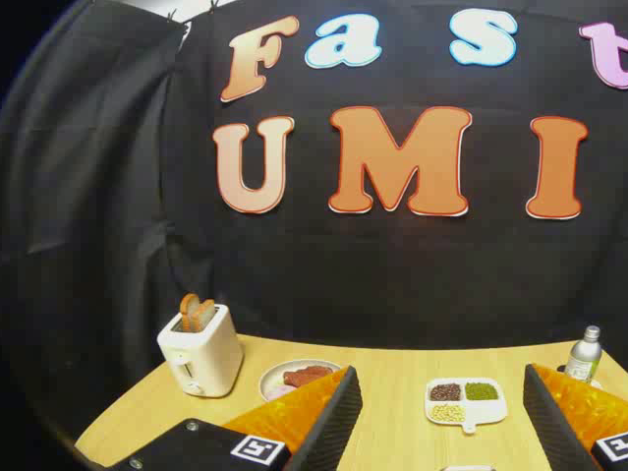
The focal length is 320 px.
> I need to know which of the spot at pixel (439,214) and the white toaster at pixel (200,350) is farther from the camera.
spot at pixel (439,214)
> distance from camera to the wooden table at pixel (394,453)? [cm]
40.2
> How far away from the viewer does the small bottle at pixel (583,354) sit? [cm]
34.9
> Roughly how far is the small bottle at pixel (583,354) from the white toaster at pixel (200,350) in the actual scene? [cm]
69.4
> Give the depth of the spot at pixel (401,406) relative to the camera. [cm]
52.9
> How far from the camera would you say the spot at pixel (499,172) is? [cm]
69.0
> Which is closer: the spot at pixel (310,247), the spot at pixel (502,187)?
spot at pixel (502,187)
